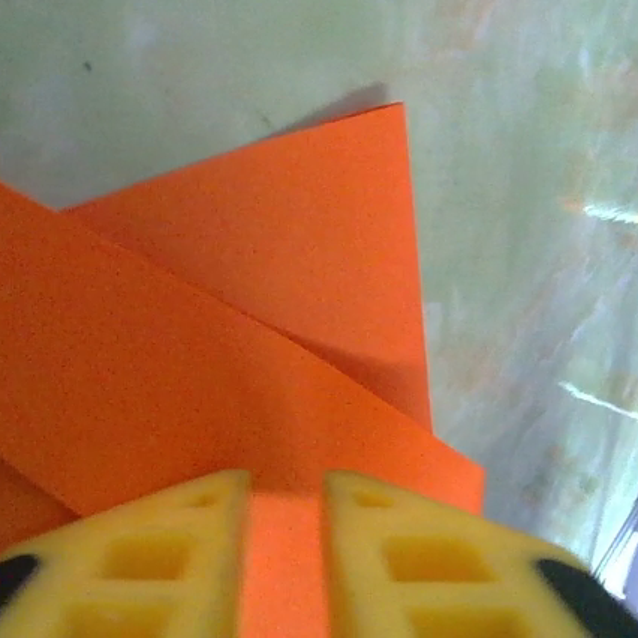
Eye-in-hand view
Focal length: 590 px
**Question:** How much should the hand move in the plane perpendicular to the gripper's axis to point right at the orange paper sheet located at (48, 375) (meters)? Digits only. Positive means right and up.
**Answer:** [-0.03, 0.03]

